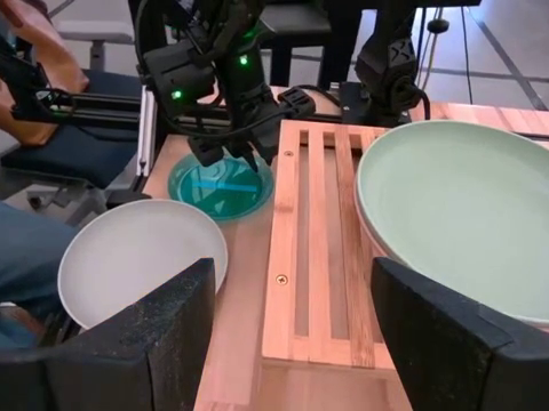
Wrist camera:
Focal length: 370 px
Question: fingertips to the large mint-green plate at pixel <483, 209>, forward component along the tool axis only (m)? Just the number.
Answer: 0.173

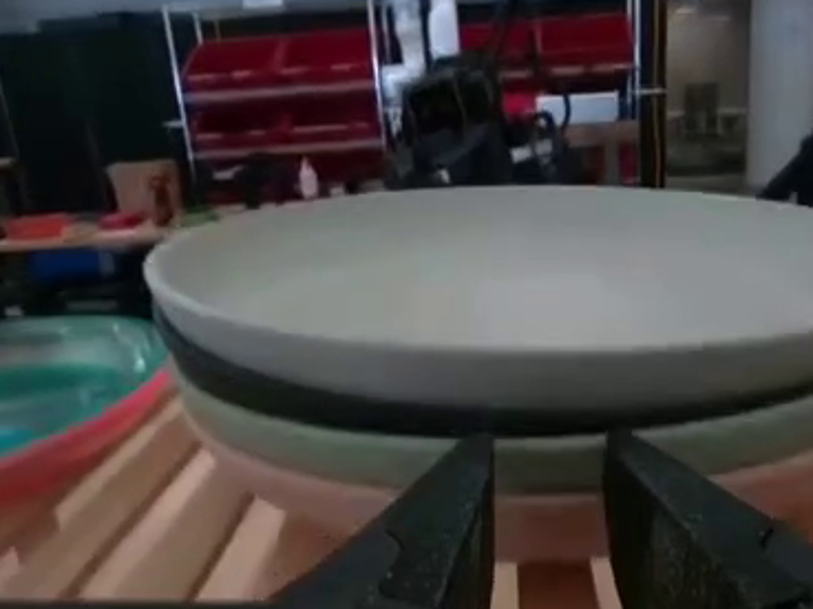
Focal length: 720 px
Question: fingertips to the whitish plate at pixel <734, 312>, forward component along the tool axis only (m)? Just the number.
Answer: 0.116

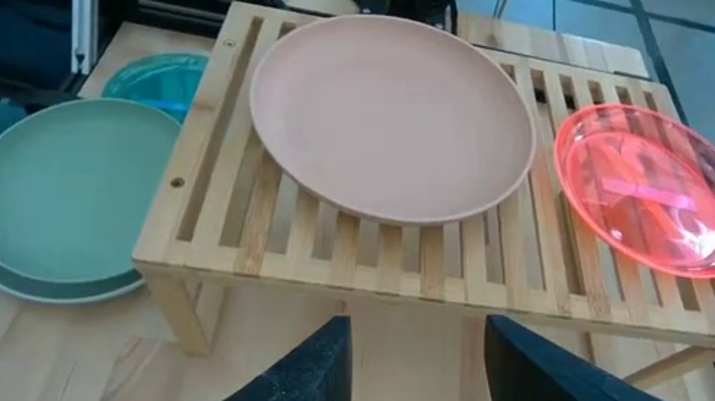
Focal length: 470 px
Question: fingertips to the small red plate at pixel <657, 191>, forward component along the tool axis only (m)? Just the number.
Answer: 0.241

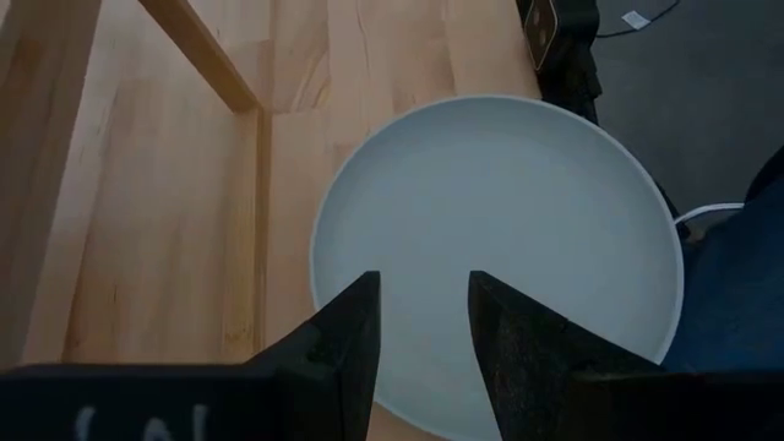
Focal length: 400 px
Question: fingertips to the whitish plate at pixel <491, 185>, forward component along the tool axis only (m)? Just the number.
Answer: 0.152

